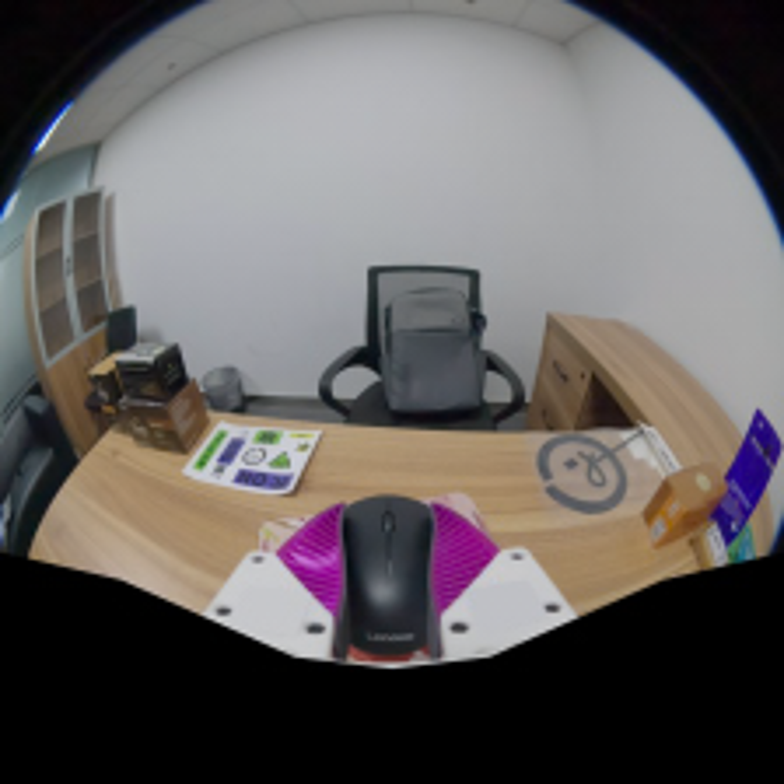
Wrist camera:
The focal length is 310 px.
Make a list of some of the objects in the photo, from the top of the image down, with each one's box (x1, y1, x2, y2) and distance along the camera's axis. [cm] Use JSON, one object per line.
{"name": "black office chair", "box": [318, 266, 525, 430], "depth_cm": 101.9}
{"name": "gray backpack", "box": [382, 287, 486, 413], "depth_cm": 96.4}
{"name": "black box", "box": [116, 343, 189, 402], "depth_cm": 34.7}
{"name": "gray trash bin", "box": [203, 368, 245, 413], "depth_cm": 168.3}
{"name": "brown cardboard box", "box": [119, 382, 210, 452], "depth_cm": 38.6}
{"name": "white sticker sheet", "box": [182, 420, 322, 494], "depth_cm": 41.9}

